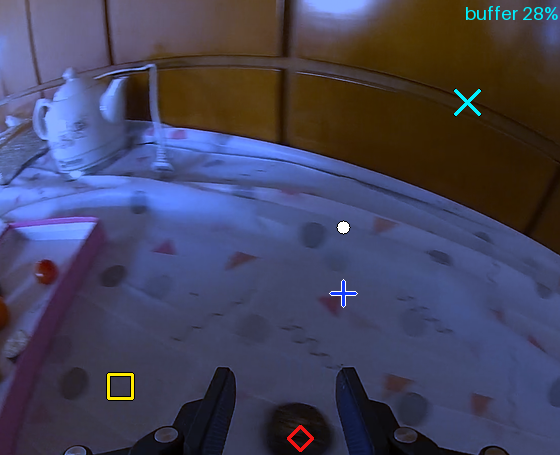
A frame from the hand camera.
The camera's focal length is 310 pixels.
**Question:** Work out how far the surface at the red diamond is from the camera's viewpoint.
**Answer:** approx. 6.4 inches

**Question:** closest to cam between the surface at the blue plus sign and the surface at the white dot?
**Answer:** the surface at the blue plus sign

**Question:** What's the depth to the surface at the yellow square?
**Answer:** approx. 7.9 inches

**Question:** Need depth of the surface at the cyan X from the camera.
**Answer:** approx. 12.3 inches

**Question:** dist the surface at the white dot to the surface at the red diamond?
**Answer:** approx. 8.8 inches

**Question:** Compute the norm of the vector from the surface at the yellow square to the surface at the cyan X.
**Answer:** approx. 18.5 inches

